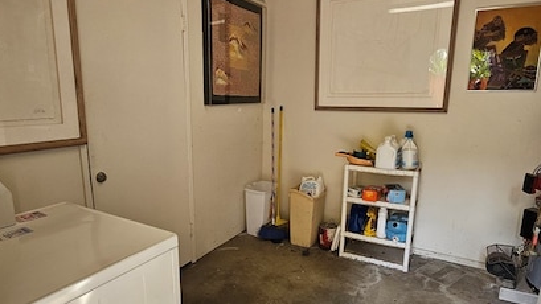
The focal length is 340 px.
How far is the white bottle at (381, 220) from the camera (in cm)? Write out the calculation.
Endpoints: (383, 207), (380, 238)
True size ≈ 26.9 cm
Size in pixels = √((383 − 380)² + (238 − 207)²) = 31 px
Distance from the camera = focal length × true size / size in pixels = 340 × 26.9 / 31 = 295.0 cm
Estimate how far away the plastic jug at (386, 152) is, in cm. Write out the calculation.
Endpoints: (389, 135), (386, 169)
True size ≈ 27.8 cm
Size in pixels = √((389 − 386)² + (169 − 135)²) = 34 px
Distance from the camera = focal length × true size / size in pixels = 340 × 27.8 / 34 = 278.0 cm
